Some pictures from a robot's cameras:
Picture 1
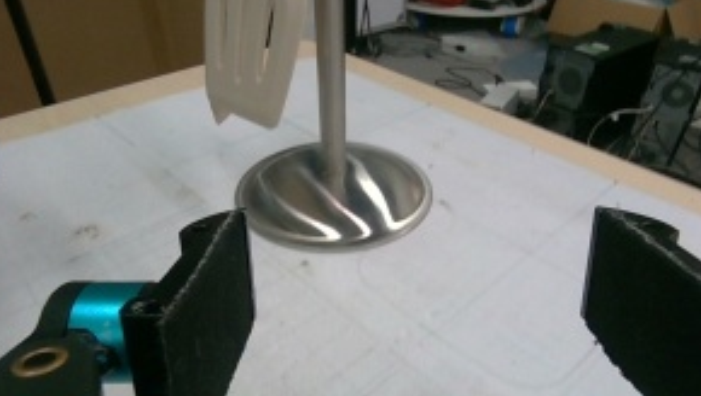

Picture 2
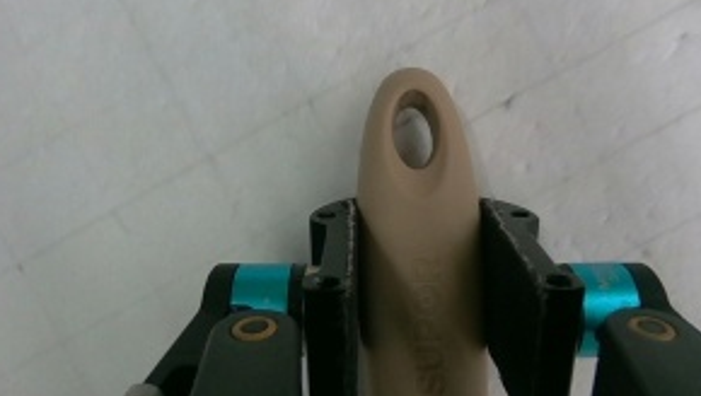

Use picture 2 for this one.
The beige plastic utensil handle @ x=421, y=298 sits 81 millimetres from the camera.
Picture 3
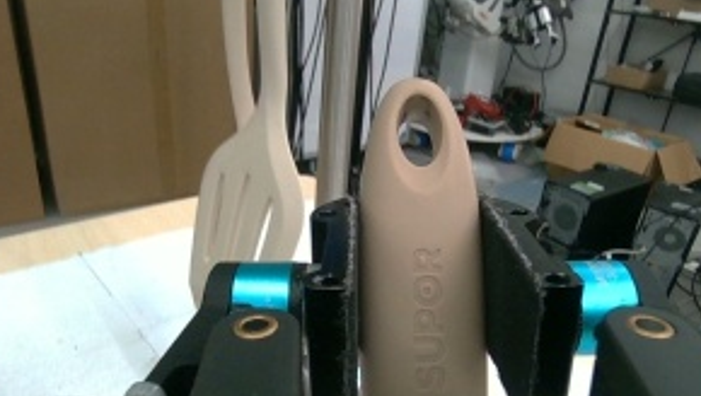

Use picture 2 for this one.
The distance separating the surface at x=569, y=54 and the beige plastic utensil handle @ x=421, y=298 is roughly 62 millimetres.
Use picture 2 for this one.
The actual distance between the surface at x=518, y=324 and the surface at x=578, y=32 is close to 67 millimetres.
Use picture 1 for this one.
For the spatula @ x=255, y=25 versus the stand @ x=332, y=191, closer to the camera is the spatula.
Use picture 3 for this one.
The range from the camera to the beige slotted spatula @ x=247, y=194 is 271 millimetres.
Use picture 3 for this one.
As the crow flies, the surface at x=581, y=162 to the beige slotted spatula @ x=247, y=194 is 2526 millimetres.
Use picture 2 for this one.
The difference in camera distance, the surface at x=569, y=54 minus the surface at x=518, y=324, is 35 millimetres.
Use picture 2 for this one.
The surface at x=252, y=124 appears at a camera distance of 112 millimetres.
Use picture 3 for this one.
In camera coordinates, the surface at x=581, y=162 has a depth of 2506 millimetres.
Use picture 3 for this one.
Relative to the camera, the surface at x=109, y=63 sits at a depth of 1802 millimetres.
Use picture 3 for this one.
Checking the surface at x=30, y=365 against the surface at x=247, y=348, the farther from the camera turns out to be the surface at x=30, y=365.
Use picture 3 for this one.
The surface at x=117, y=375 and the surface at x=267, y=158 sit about 203 millimetres from each other.
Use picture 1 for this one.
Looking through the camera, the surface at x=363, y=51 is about 2597 millimetres away.
